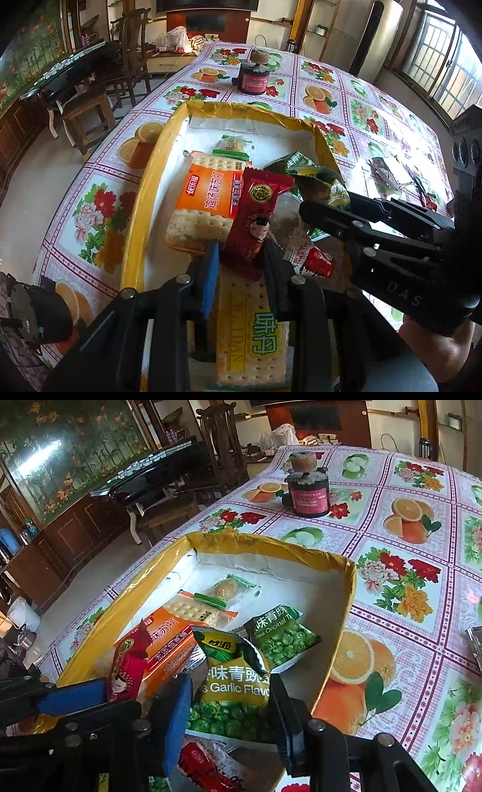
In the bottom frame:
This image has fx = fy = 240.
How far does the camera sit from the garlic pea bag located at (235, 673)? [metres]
Approx. 0.102 metres
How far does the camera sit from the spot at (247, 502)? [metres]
Approx. 0.374 metres
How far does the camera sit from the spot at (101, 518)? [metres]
Approx. 2.350 metres
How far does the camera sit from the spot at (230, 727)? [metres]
Approx. 0.093 metres
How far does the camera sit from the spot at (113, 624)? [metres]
Approx. 0.200 metres
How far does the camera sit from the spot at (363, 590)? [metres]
Approx. 0.201 metres
